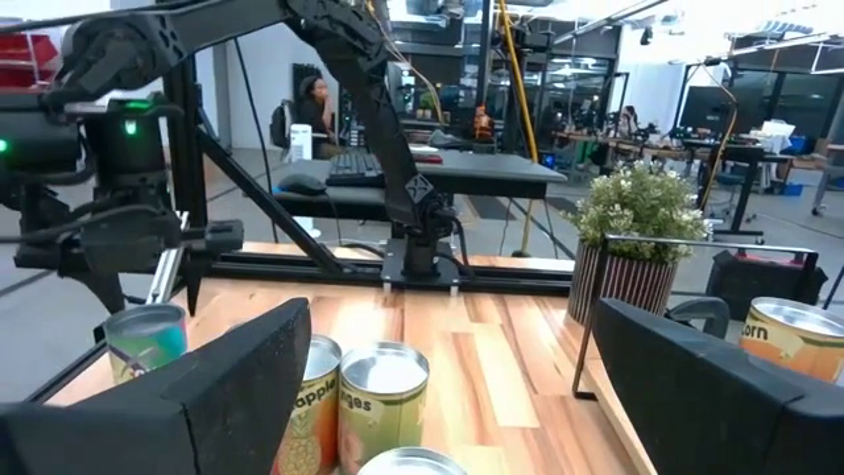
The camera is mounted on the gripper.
<question>If a laser pointer held at the teal can @ (145, 329) put its dot on the shiny lid @ (385, 367), in which direction across the image was it shining, left or right?</question>
<answer>Right.</answer>
<question>Is pulling the teal can @ (145, 329) to the left in the photo a way to move it away from the shiny lid @ (385, 367)?</question>
<answer>Yes.</answer>
